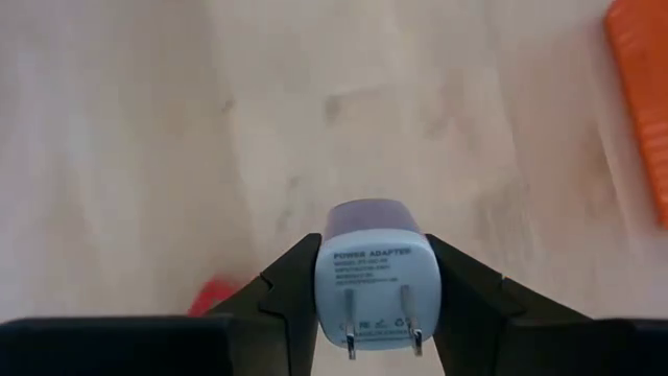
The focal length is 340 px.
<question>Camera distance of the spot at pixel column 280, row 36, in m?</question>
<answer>Close to 0.158 m.</answer>
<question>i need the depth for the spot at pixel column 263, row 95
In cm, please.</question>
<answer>Estimated at 15.6 cm.</answer>
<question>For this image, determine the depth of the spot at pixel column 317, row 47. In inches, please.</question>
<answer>Maybe 6.3 in.</answer>
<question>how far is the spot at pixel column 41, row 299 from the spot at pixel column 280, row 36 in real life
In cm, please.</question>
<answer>Just about 15.2 cm.</answer>
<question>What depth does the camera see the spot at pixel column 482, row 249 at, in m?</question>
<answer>Its depth is about 0.160 m.</answer>
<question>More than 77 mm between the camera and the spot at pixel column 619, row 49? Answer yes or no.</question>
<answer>yes</answer>
